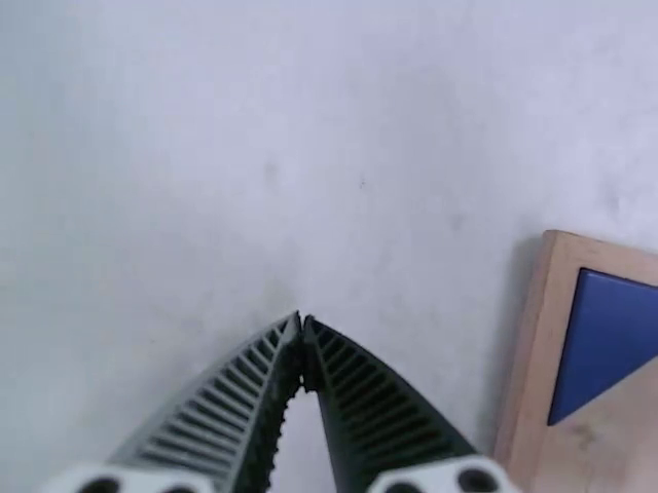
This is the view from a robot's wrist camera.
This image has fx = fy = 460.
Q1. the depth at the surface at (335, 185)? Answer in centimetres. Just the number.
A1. 14.6

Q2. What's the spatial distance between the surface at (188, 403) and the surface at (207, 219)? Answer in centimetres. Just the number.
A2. 6.6

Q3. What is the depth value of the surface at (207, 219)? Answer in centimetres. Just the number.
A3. 14.3

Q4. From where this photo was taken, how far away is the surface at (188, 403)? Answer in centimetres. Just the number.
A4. 9.2

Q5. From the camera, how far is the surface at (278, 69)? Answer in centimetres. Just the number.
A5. 14.7

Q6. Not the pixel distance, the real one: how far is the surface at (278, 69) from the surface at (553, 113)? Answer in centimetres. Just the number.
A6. 9.0

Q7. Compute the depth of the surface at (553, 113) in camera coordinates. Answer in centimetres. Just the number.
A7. 15.2

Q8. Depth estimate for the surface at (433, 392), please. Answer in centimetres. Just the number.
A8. 14.5

